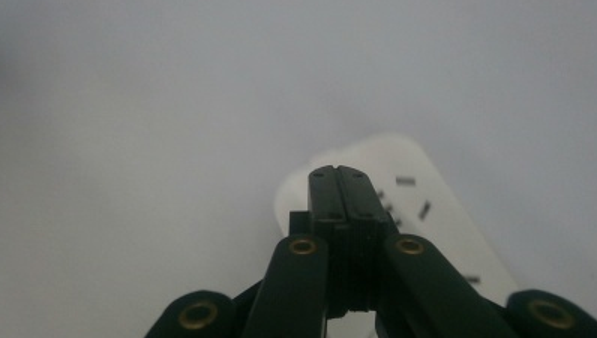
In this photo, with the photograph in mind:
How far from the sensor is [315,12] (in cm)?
20.7

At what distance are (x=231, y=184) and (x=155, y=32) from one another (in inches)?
4.72

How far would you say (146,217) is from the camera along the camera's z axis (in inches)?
6.31

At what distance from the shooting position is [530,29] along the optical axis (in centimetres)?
19.1

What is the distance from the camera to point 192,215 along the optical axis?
0.522 feet

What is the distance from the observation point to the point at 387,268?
68 millimetres

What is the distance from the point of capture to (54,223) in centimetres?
16.1

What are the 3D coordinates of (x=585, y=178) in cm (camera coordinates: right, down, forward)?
(13.8, 0.4, 15.5)

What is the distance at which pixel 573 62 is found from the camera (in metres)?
0.180

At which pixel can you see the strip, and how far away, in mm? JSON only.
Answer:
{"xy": [423, 211], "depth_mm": 120}

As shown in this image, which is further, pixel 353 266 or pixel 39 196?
pixel 39 196

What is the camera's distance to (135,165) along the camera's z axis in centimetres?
17.2

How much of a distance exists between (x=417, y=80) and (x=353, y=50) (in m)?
0.042

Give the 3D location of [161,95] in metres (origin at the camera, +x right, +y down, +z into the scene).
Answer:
(-0.079, -0.043, 0.189)

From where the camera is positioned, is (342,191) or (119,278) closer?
(342,191)

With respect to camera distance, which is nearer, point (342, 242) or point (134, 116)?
point (342, 242)

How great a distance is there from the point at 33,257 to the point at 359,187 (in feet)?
0.533
